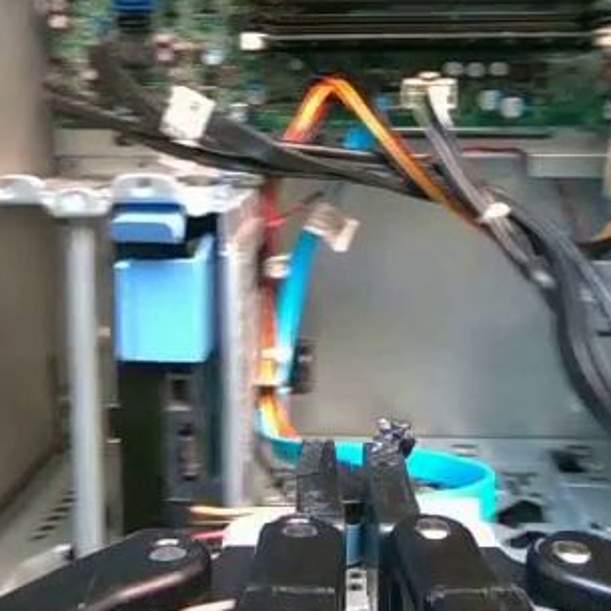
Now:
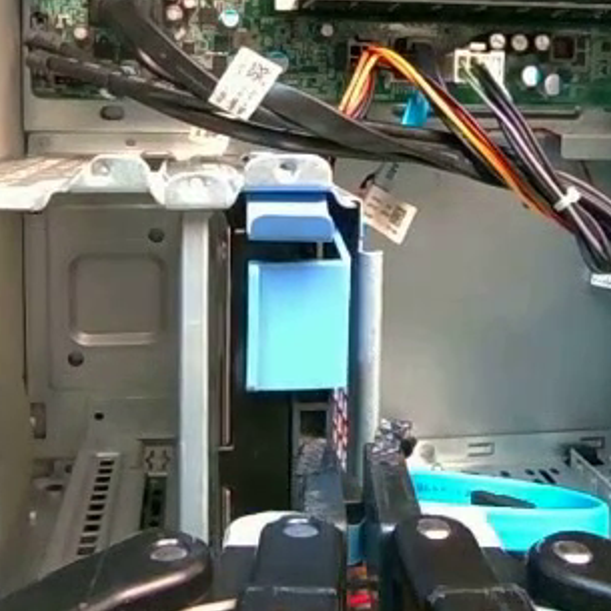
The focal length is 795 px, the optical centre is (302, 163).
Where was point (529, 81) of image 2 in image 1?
[488, 104]
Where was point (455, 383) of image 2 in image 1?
[440, 386]
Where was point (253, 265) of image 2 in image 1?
[123, 262]
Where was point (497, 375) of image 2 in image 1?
[482, 381]
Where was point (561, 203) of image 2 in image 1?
[484, 216]
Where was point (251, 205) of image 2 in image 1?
[120, 214]
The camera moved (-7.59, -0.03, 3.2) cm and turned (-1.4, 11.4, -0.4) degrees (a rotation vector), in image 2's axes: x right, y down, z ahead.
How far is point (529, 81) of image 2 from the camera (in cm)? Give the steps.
In image 1: (488, 104)
Lens distortion: small
Without the rotation = (488, 104) rotated by (1.4, -11.4, 0.4) degrees = (327, 87)
Parallax in x = 327 - 529 = -202 px
Pixels from centre = 327 - 302 = 25 px
Depth = (focal length · move right - pixels from centre · move ahead) / parallax = (795 · (-7.59) - 25 · 3.2) / (-202) = (-6034.05 - 80) / (-202) = -6114.05 / (-202) = 30.3 cm
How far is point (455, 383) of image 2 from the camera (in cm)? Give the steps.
In image 1: (440, 386)
Lens distortion: small
Without the rotation = (440, 386) rotated by (1.4, -11.4, 0.4) degrees = (279, 363)
Parallax in x = 279 - 455 = -176 px
Pixels from centre = 279 - 302 = -23 px
Depth = (focal length · move right - pixels from centre · move ahead) / parallax = (795 · (-7.59) - (-23) · 3.2) / (-176) = (-6034.05 - (-73.6)) / (-176) = -5960.45 / (-176) = 33.9 cm
